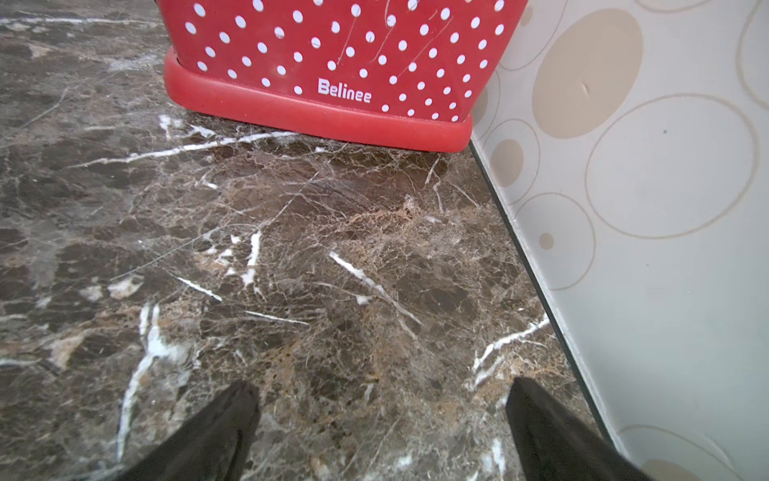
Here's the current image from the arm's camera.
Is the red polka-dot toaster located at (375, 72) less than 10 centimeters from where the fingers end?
No.

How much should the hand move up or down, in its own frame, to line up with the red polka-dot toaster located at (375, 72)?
Up by 10.2 centimeters.

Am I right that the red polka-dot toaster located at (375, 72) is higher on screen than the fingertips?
Yes.

